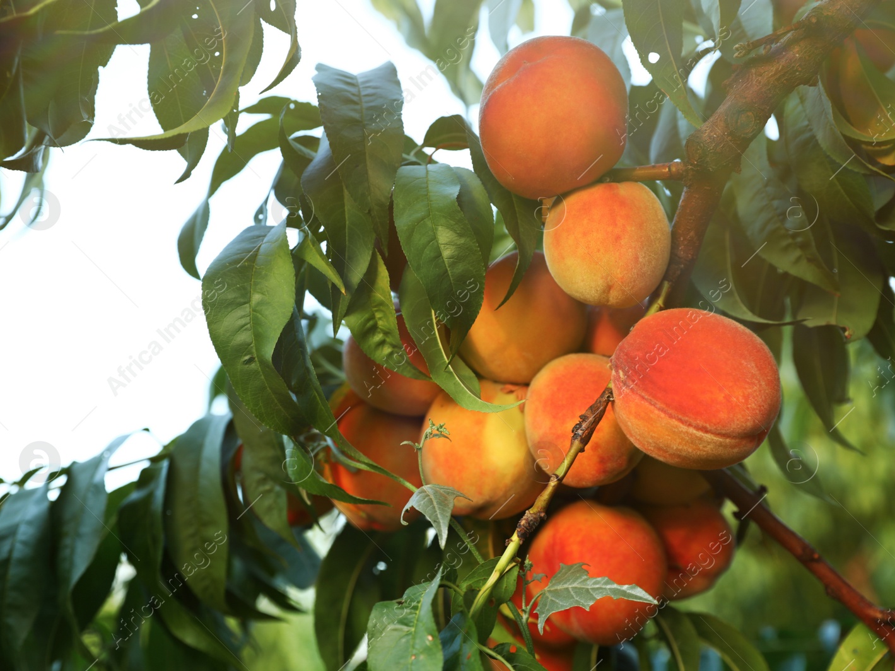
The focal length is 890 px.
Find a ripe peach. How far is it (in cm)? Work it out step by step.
Position in the image: (694, 390)
Edge pixels: (615, 351), (771, 424)
Span in the image = √((771 − 615)² + (424 − 351)²) = 172 px
Actual span ≈ 7.1 cm
Distance from the camera = focal length × actual span / span in the image = 890 × 7.1 / 172 = 36.7 cm
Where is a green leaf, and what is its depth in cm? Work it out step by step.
Position in the image: (255, 321)
Edge pixels: (245, 230), (269, 425)
Span in the image = √((269 − 245)² + (425 − 230)²) = 196 px
Actual span ≈ 8.0 cm
Distance from the camera = focal length × actual span / span in the image = 890 × 8.0 / 196 = 36.3 cm
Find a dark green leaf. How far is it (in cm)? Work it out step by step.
Position in the image: (198, 511)
Edge pixels: (196, 422), (206, 603)
Span in the image = √((206 − 196)² + (603 − 422)²) = 181 px
Actual span ≈ 10.4 cm
Distance from the camera = focal length × actual span / span in the image = 890 × 10.4 / 181 = 51.1 cm
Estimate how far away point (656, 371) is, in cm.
36.7
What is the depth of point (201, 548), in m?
0.50
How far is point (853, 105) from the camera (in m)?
0.43
